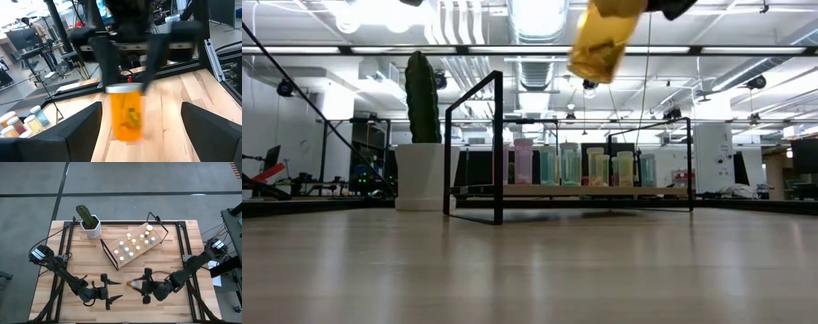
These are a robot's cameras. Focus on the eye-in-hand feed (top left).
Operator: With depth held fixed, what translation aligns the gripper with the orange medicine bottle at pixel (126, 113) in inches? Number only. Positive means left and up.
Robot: (0.5, -1.6)
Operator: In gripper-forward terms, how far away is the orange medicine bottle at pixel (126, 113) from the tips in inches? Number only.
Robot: 2.3
